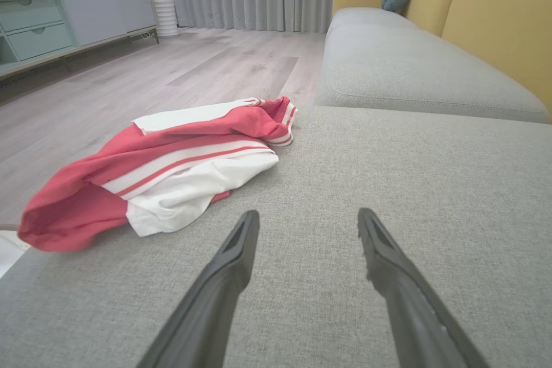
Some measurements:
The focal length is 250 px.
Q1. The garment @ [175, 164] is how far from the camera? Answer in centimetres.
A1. 20.3 cm

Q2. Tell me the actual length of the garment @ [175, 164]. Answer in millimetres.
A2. 245 mm

